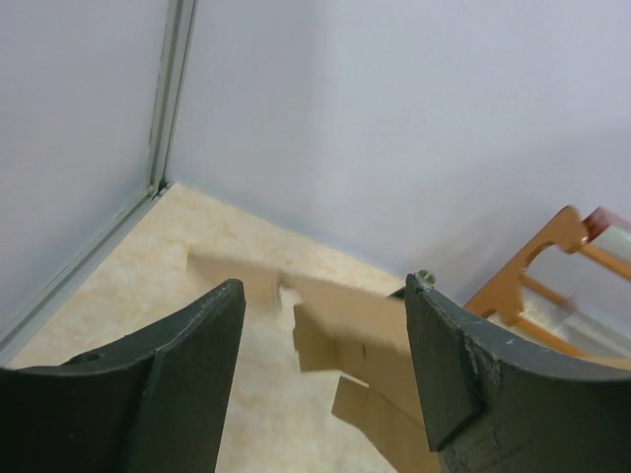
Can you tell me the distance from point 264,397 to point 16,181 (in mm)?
382

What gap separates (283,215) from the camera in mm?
781

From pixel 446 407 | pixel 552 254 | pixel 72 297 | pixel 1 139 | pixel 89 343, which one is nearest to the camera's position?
pixel 446 407

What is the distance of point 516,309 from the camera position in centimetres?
58.8

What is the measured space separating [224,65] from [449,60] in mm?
353

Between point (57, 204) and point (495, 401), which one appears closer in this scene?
point (495, 401)

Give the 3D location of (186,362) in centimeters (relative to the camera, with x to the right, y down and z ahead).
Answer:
(-3.1, 2.9, 8.9)

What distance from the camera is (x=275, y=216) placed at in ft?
2.572

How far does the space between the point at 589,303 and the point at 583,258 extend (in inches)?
3.16

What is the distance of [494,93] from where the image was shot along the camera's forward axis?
0.585m

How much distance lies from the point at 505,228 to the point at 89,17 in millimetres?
706

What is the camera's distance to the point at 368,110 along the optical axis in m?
0.632

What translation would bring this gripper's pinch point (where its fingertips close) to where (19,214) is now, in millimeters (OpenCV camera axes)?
(-339, -45, 278)

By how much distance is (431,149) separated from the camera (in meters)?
0.653

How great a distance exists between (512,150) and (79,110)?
0.631m

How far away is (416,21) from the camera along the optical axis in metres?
0.546

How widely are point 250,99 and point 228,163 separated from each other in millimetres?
135

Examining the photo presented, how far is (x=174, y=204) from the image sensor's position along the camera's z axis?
706mm

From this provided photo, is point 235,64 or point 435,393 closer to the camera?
point 435,393

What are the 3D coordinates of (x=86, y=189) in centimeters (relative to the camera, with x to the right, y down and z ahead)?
(-33.4, -6.8, 54.4)

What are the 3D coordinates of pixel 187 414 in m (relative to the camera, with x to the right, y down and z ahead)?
(-0.031, 0.042, 0.090)

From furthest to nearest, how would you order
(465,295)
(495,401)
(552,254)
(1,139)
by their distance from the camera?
(465,295), (552,254), (1,139), (495,401)

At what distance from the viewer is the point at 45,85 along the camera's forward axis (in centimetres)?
38.6

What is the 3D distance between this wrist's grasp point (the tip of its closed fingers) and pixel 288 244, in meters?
0.602

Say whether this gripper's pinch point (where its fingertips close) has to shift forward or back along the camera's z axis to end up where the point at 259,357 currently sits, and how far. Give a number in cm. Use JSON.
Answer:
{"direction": "forward", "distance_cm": 39.9}

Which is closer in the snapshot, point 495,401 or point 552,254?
point 495,401

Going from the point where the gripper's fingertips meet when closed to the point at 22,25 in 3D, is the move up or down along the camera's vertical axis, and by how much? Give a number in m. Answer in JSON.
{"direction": "up", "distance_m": 0.203}
